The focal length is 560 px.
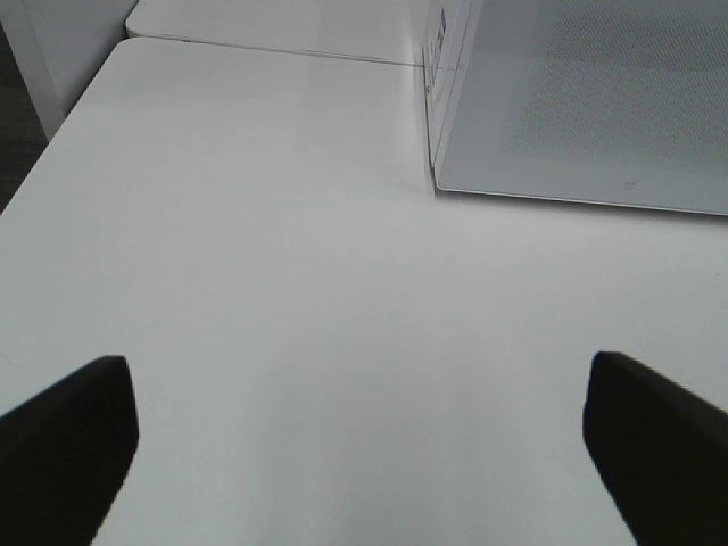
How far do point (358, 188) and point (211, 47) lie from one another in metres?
0.303

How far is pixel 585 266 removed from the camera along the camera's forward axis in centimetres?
48.3

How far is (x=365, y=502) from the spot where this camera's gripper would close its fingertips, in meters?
0.242

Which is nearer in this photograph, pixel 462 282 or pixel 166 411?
pixel 166 411

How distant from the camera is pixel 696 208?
0.528m

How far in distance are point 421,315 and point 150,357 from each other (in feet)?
0.647

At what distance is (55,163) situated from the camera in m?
0.521

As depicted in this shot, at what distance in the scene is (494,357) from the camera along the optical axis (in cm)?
41.2

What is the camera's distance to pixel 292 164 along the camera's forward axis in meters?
0.548

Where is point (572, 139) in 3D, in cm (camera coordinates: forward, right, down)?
(47.5, 17.7, -9.2)

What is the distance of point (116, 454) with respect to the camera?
4.38 inches

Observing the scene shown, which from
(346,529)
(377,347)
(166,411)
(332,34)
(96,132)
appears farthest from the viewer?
(332,34)

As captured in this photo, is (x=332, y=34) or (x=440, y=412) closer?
(x=440, y=412)

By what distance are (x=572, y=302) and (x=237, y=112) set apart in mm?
385

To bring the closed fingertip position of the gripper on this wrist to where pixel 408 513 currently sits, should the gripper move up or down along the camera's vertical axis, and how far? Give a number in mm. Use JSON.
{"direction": "down", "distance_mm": 123}

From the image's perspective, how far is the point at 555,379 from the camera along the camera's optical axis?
40.5cm

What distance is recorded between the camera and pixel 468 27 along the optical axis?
0.422 metres

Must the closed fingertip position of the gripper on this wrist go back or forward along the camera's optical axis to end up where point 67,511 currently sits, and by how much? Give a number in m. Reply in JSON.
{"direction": "back", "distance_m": 0.026}

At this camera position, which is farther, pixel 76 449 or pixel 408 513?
pixel 408 513

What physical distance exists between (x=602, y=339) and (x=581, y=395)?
0.181ft

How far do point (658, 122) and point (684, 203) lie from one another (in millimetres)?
104

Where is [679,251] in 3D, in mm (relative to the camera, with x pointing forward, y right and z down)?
(505, 283, 3)

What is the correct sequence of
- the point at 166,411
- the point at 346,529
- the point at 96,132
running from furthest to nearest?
1. the point at 96,132
2. the point at 166,411
3. the point at 346,529

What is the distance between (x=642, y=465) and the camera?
102 mm

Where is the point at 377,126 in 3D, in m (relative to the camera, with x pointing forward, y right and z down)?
(0.601, 0.016, -0.130)

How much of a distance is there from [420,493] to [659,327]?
0.242m

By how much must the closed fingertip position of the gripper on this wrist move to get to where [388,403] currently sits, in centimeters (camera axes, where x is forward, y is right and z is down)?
(25.8, 1.8, 7.3)
